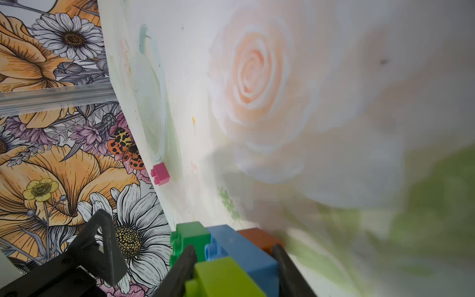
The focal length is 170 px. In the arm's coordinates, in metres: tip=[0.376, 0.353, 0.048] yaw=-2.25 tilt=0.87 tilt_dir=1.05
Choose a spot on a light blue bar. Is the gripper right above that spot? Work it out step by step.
Light blue bar: pixel (244, 249)
Going straight down, the gripper lands at: (235, 248)
Gap right in the image ≈ 0.007 m
Gap up in the image ≈ 0.007 m
Image right, in the arm's axes = (cos(yaw), sin(yaw)) = (cos(-2.25), sin(-2.25)) = (-0.628, -0.778)
Image up, in the arm's axes = (-sin(yaw), cos(yaw)) = (0.778, -0.628)
Move = gap right × image right + gap up × image up = 0.007 × (-0.628, -0.778) + 0.007 × (0.778, -0.628) = (0.001, -0.010) m
Goal = tip + move = (0.376, 0.353) + (0.001, -0.010) = (0.377, 0.343) m
Distance to move = √(0.001² + (-0.010)²) = 0.010 m
Lined up (within 0.02 m)? 0.010 < 0.02, so yes
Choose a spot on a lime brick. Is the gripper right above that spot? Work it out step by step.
Lime brick: pixel (220, 278)
Going straight down, the gripper lands at: (235, 248)
Gap right in the image ≈ 0.014 m (measured parallel to the ground, though from here the point appears left of the landing spot)
Gap up in the image ≈ 0.023 m (measured parallel to the ground, though from here the point appears below the landing spot)
Image right, in the arm's axes = (cos(yaw), sin(yaw)) = (cos(-2.25), sin(-2.25)) = (-0.628, -0.778)
Image up, in the arm's axes = (-sin(yaw), cos(yaw)) = (0.778, -0.628)
Move = gap right × image right + gap up × image up = 0.014 × (-0.628, -0.778) + 0.023 × (0.778, -0.628) = (0.009, -0.025) m
Goal = tip + move = (0.376, 0.353) + (0.009, -0.025) = (0.385, 0.328) m
Distance to move = √(0.009² + (-0.025)²) = 0.027 m
Lined up (within 0.02 m)? 0.027 ≥ 0.02, so no
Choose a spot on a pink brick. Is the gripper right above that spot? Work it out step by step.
Pink brick: pixel (159, 173)
Going straight down, the gripper lands at: (235, 248)
Gap right in the image ≈ -0.233 m
Gap up in the image ≈ -0.103 m (measured parallel to the ground, though from here the point appears above the landing spot)
Image right, in the arm's axes = (cos(yaw), sin(yaw)) = (cos(-2.25), sin(-2.25)) = (-0.628, -0.778)
Image up, in the arm's axes = (-sin(yaw), cos(yaw)) = (0.778, -0.628)
Move = gap right × image right + gap up × image up = -0.233 × (-0.628, -0.778) + (-0.103) × (0.778, -0.628) = (0.066, 0.246) m
Goal = tip + move = (0.376, 0.353) + (0.066, 0.246) = (0.442, 0.599) m
Distance to move = √(0.066² + 0.246²) = 0.255 m
Lined up (within 0.02 m)? 0.255 ≥ 0.02, so no
